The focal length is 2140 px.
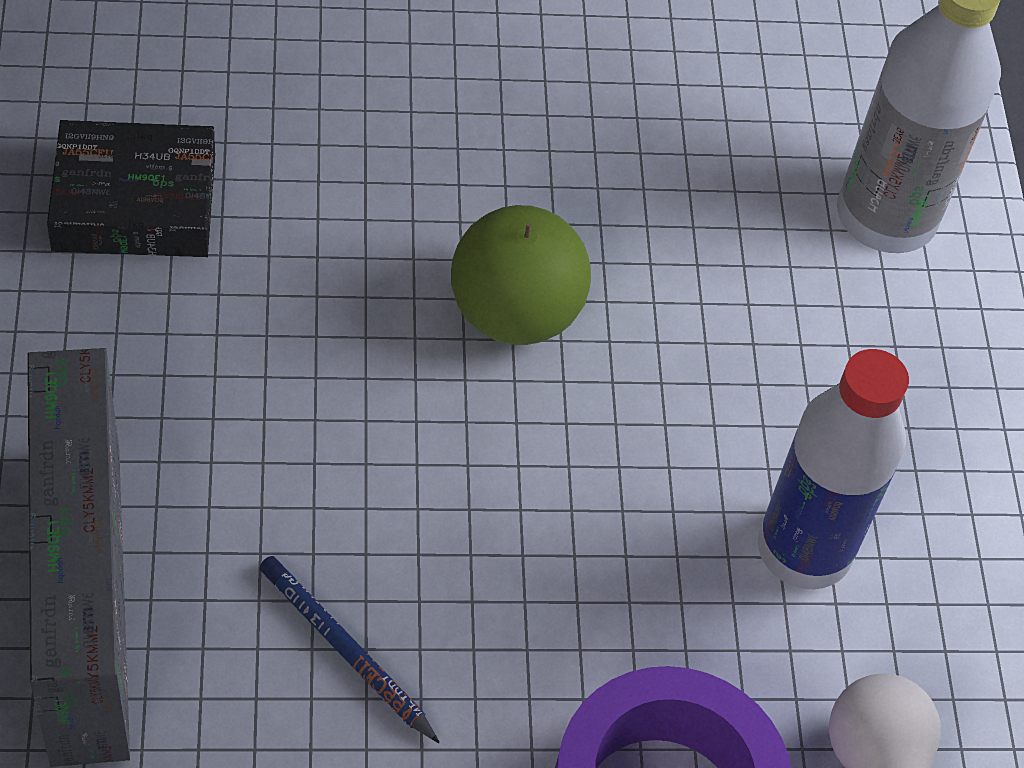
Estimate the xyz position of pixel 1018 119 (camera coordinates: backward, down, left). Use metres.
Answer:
(-2.114, -0.262, -0.501)

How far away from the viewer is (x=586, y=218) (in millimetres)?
1232

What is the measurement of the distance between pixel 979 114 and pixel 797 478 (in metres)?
0.243

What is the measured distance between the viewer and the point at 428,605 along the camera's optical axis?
3.567 feet

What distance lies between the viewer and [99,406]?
3.355 feet

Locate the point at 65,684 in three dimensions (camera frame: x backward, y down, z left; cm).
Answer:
(-94.9, 13.4, 19.8)

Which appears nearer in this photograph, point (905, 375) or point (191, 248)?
point (905, 375)

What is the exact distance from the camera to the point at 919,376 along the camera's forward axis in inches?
46.92

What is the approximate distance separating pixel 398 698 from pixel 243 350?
0.742ft

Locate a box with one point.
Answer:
[76,559]

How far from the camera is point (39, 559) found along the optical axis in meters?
0.975

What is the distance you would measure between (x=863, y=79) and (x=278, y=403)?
427 millimetres

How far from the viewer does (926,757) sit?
1021 mm

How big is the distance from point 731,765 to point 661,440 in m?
0.196

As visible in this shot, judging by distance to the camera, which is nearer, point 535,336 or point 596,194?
point 535,336

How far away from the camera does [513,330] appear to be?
114.0 centimetres

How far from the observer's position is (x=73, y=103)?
1246 millimetres
